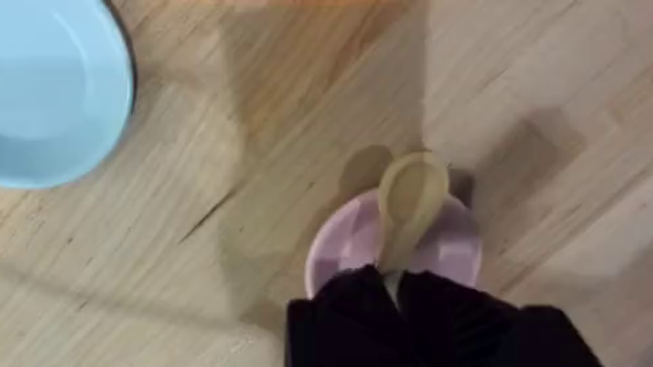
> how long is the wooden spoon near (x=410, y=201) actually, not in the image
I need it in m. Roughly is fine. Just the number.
0.04
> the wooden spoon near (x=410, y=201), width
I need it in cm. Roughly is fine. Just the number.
3
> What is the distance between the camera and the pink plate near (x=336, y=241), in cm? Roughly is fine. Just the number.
21
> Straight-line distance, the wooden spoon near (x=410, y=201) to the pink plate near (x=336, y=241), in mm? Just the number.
36
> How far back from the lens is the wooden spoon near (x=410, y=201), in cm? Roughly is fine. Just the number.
21
